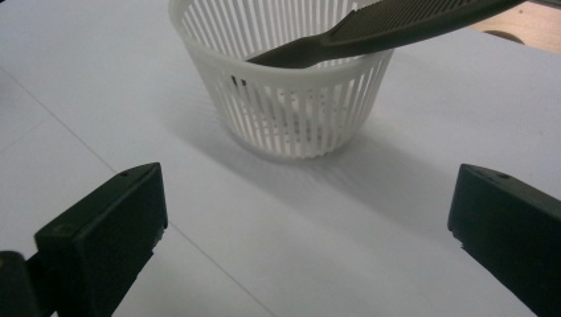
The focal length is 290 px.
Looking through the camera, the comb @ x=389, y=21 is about 5.0 inches away.
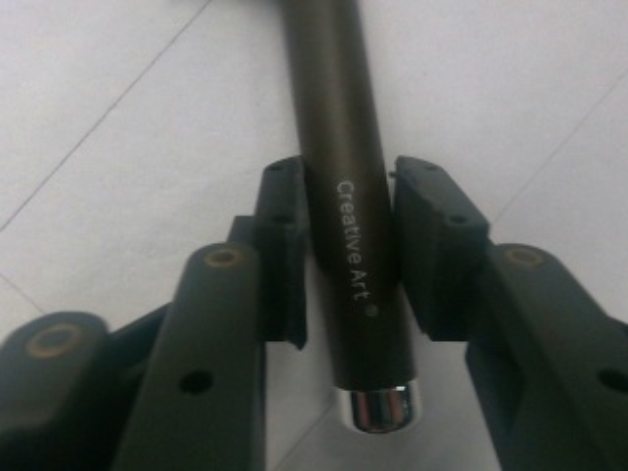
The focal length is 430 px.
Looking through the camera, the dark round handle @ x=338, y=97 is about 3.6 inches away.
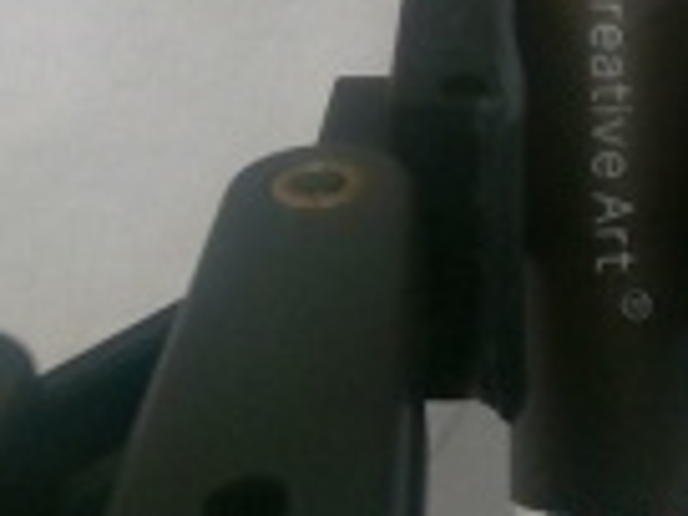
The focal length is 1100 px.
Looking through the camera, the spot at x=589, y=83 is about 3.7 inches away.
